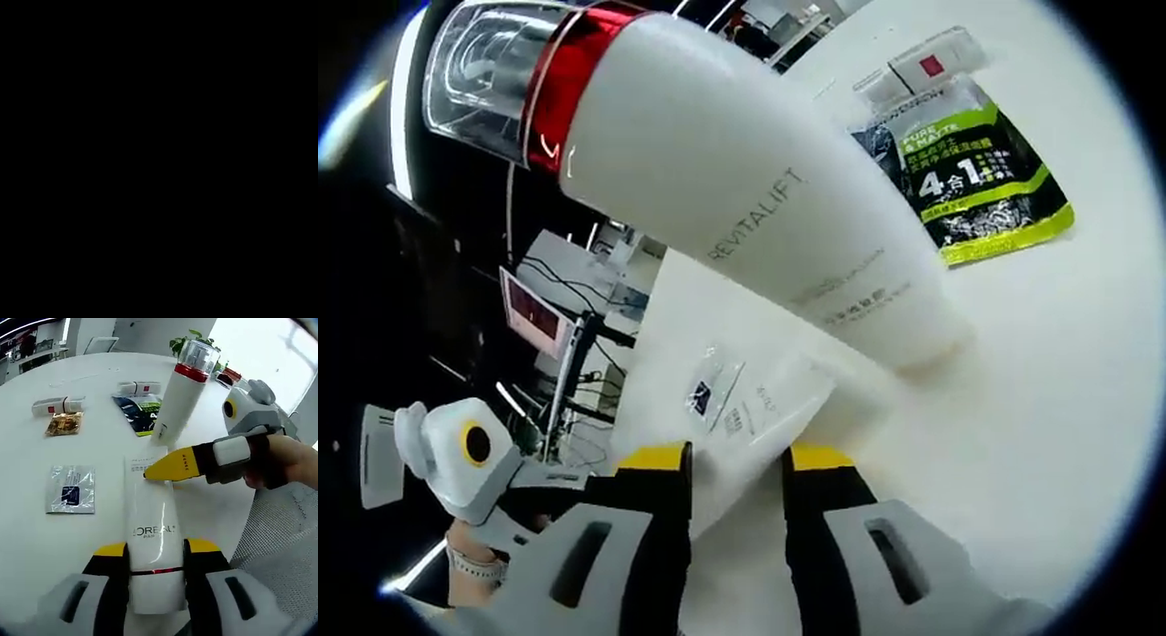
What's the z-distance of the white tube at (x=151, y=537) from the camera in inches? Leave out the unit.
3.9
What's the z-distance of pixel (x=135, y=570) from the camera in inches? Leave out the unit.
3.2
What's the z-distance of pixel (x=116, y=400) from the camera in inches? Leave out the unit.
10.5
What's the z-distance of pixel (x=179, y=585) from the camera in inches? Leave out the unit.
3.0
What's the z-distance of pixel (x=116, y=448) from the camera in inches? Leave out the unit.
7.7
